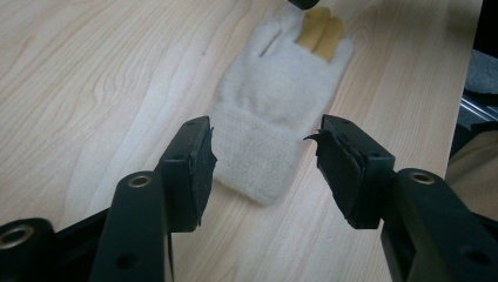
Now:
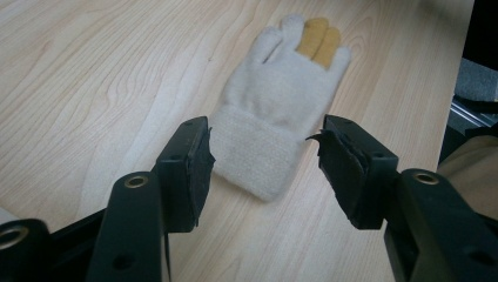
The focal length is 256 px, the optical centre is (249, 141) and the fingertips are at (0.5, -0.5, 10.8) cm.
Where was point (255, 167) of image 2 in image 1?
[251, 169]
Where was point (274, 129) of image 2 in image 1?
[272, 128]
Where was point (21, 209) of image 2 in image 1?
[3, 215]
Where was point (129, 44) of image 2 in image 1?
[118, 37]
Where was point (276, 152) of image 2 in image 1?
[274, 152]
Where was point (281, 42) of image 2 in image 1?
[279, 34]
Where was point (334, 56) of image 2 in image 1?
[336, 49]
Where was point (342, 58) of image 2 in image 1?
[345, 50]
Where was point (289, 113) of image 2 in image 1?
[288, 110]
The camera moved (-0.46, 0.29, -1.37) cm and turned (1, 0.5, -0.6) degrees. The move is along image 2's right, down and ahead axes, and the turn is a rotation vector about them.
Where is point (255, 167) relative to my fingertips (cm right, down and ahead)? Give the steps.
Same point in image 1: (251, 169)
Lens distortion: small
Without the rotation = (251, 169) rotated by (-1, -0.5, 0.6) degrees = (248, 174)
Parallax in x = 248 - 255 = -7 px, too small to triangulate
Depth ≈ 18.8 cm
Right of the camera = (x - centre x) * depth / focal length = (255 - 249) * 18.8 / 256 = 0.4 cm
Down from the camera = (y - centre y) * depth / focal length = (167 - 141) * 18.8 / 256 = 1.9 cm
From the fingertips = (right, down, depth) - fingertips = (0.4, 1.9, 18.8) - (0.5, -0.5, 10.8) = (-0.1, 2.4, 8.0) cm
Between the fingers? no
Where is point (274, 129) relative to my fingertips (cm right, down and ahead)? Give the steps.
Same point in image 1: (272, 128)
Lens distortion: small
Without the rotation = (272, 128) rotated by (-1, -0.5, 0.6) degrees = (270, 133)
Parallax in x = 270 - 274 = -4 px, too small to triangulate
Depth ≈ 19.9 cm
Right of the camera = (x - centre x) * depth / focal length = (274 - 249) * 19.9 / 256 = 1.9 cm
Down from the camera = (y - centre y) * depth / focal length = (129 - 141) * 19.9 / 256 = -0.9 cm
From the fingertips = (right, down, depth) - fingertips = (1.9, -0.9, 19.9) - (0.5, -0.5, 10.8) = (1.4, -0.4, 9.1) cm
Between the fingers? no
